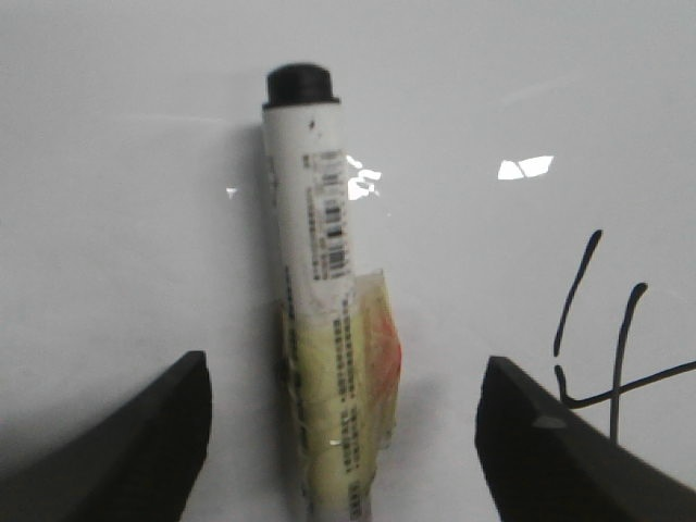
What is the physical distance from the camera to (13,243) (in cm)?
11.3

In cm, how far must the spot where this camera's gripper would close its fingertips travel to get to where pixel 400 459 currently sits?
4.3

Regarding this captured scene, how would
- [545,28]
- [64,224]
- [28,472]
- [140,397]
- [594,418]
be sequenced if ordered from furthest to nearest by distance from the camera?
[594,418] → [545,28] → [64,224] → [140,397] → [28,472]

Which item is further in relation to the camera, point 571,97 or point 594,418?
point 594,418

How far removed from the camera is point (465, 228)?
141 millimetres

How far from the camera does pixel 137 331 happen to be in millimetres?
122

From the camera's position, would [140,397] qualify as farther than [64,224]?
No

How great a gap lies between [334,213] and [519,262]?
2.67 inches

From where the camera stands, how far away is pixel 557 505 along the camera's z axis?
0.081m

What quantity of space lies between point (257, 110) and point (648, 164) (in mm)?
111

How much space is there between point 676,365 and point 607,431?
1.20 inches

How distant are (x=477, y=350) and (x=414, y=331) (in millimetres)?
20

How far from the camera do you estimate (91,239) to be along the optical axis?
117 millimetres

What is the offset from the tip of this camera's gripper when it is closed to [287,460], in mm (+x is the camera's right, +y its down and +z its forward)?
(-15, 24, 22)

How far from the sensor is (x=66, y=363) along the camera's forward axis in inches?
4.71

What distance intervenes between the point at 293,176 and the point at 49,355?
0.069 m

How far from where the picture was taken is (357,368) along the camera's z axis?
11.1 cm

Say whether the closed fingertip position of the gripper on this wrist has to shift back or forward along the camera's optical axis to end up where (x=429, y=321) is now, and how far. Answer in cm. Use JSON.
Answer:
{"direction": "forward", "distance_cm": 2.6}

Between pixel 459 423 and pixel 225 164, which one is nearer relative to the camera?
pixel 225 164

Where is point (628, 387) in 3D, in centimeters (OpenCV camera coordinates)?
(8.5, 4.5, 16.5)

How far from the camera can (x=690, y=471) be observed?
17.9 cm

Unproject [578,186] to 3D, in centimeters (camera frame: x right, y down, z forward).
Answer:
(6.3, -1.4, 14.8)

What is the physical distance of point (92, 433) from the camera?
7.9 centimetres

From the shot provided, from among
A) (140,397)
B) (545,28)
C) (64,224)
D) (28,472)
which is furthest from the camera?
(545,28)

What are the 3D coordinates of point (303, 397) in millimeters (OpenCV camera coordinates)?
(-9, 33, 111)

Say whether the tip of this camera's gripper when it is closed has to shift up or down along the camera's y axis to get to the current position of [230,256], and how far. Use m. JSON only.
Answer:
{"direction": "up", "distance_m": 0.029}
